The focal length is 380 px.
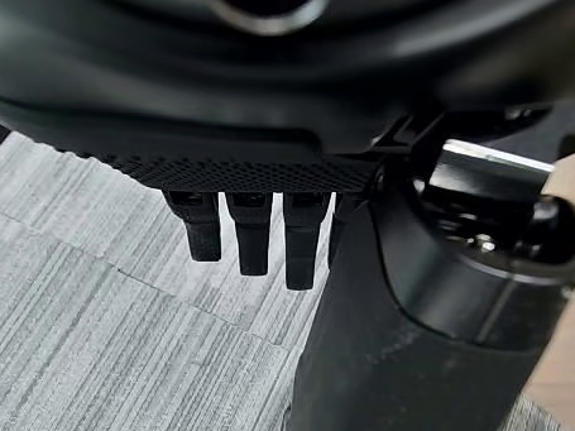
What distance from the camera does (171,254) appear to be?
1.910 ft

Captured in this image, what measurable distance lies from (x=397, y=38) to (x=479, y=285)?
0.03 meters

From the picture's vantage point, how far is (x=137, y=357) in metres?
0.52

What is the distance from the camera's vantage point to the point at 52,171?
2.049 ft

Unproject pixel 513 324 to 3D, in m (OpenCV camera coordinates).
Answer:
(0.031, 0.015, 0.050)

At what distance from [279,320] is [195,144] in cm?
51.2

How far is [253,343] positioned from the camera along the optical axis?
533mm

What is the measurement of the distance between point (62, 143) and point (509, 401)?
81mm

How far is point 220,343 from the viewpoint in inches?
20.98

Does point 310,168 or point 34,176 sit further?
point 34,176

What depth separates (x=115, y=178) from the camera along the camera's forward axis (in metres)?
0.63

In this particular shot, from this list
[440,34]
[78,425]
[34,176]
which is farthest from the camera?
[34,176]

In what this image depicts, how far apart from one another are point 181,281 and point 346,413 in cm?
53.6

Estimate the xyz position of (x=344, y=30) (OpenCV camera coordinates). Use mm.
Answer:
(7, -22, 49)

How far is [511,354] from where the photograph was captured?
0.170 ft

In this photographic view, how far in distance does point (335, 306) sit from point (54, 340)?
586mm

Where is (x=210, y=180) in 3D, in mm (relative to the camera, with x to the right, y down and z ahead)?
(-16, -7, 78)

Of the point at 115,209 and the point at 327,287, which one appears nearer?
the point at 327,287

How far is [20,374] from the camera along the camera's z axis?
50.1 centimetres

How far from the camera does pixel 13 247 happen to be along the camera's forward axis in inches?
22.44

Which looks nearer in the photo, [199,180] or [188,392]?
[199,180]

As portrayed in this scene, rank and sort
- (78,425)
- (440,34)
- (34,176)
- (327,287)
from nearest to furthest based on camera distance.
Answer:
(440,34)
(327,287)
(78,425)
(34,176)

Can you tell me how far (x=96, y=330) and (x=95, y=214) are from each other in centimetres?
18.0
